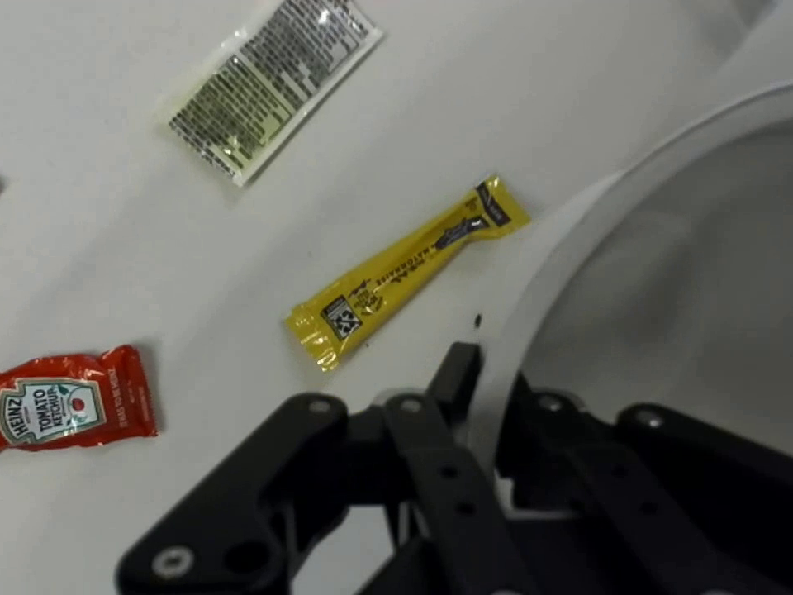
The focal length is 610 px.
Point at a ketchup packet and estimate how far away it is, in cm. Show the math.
Position in the image: (49, 406)
Endpoints: (36, 359), (52, 449)
Span in pixels = √((52 - 36)² + (449 - 359)²) = 91 px
Real span ≈ 3.5 cm
Distance = focal length · real span / span in pixels = 610 · 3.5 / 91 = 23.5 cm
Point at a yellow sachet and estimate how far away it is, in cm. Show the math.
Position in the image: (410, 268)
Endpoints: (303, 347), (509, 191)
Span in pixels = √((509 - 303)² + (347 - 191)²) = 258 px
Real span ≈ 11.0 cm
Distance = focal length · real span / span in pixels = 610 · 11.0 / 258 = 26.0 cm
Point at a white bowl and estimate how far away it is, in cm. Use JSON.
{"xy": [757, 273], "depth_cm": 18.5}
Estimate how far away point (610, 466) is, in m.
0.099
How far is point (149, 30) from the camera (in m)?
0.200
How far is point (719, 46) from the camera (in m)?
0.273
